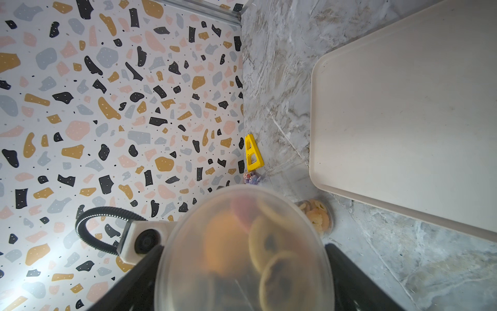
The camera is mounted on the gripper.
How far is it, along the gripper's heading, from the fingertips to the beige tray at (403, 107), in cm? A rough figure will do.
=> 20 cm
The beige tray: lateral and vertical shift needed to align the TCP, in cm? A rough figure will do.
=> Right: 24 cm, then up: 3 cm
